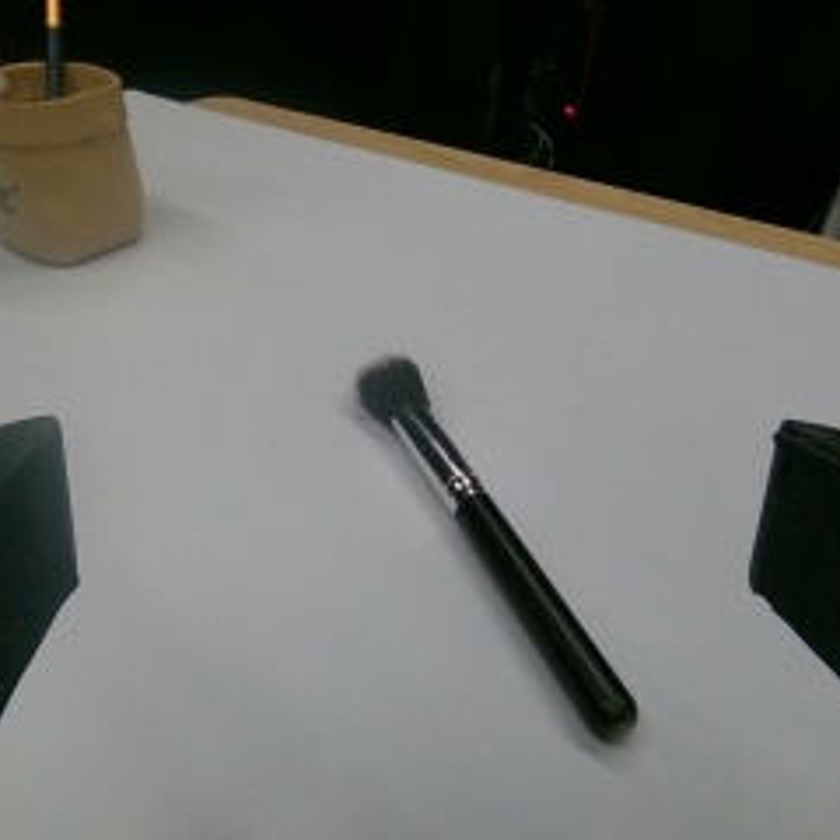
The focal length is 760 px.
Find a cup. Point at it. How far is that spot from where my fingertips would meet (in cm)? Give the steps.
Where the fingertips would meet: pixel (405, 478), depth ~ 11.2 cm
Cup: pixel (54, 169), depth ~ 34.0 cm
Ahead = object depth - fingertip depth = 34.0 - 11.2 = 22.8 cm
Right of the fingertips ~ -13.9 cm
Down from the fingertips ~ -12.2 cm
Total distance = sqrt(ahead**2 + right**2 + down**2) = sqrt(22.8**2 + (-13.9)**2 + (-12.2)**2) = 29.4 cm
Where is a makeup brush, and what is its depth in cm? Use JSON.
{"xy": [390, 379], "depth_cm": 25.6}
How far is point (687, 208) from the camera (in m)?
0.469
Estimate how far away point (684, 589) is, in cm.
20.3
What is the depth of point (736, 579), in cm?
20.6
